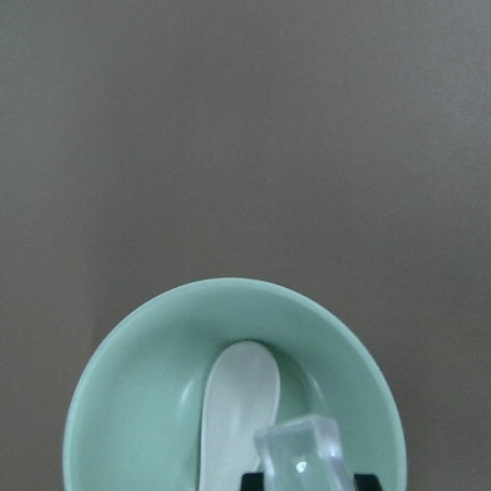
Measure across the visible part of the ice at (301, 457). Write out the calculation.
Actual span ≈ 2.7 cm
Edge pixels: (261, 465), (342, 451)
Span in the image = √((342 - 261)² + (465 - 451)²) = 82 px
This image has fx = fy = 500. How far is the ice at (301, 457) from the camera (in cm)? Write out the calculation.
Depth = focal length × actual span / span in the image = 500 × 2.7 / 82 = 16.5 cm
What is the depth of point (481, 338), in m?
0.232
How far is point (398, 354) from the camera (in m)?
0.237
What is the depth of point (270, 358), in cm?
23.2
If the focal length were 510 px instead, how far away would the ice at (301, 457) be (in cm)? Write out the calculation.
Depth = focal length × actual span / span in the image = 510 × 2.7 / 82 = 16.8 cm
